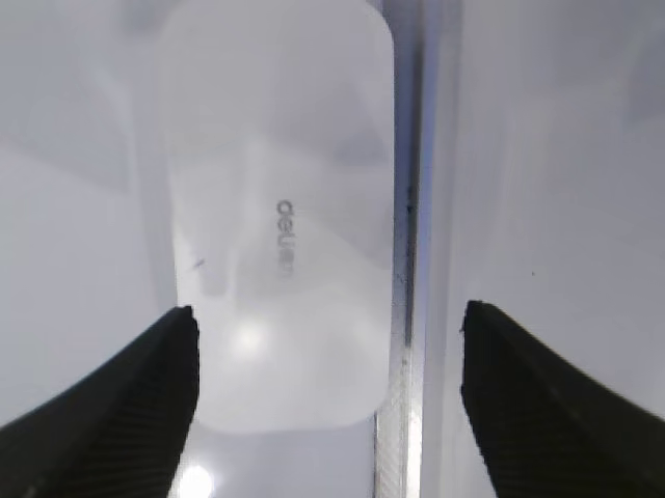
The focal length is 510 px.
Of the two, the eraser at <276, 227> and the point at <473, 228>, which one is farther back? Reply in plain English.
Of the pair the eraser at <276, 227> and the point at <473, 228>, the one farther out is the point at <473, 228>.
Of the two, the point at <282, 278> and the point at <606, 259>, which one is farther back? Reply in plain English.
Of the pair the point at <282, 278> and the point at <606, 259>, the one farther out is the point at <606, 259>.
How much distance lies between the point at <449, 109> and the point at <10, 333>, point to point? Reply in plain English.
The Euclidean distance from the point at <449, 109> to the point at <10, 333> measures 16.5 cm.
In the actual world, the point at <282, 278> is how far from the eraser at <276, 227>? Reply in plain English.
The direct distance between the point at <282, 278> and the eraser at <276, 227> works out to 1.5 cm.
Let me check the distance from the point at <460, 78> to the point at <473, 228>. Reply in plain English.
The segment joining the point at <460, 78> and the point at <473, 228> has a length of 5.2 cm.
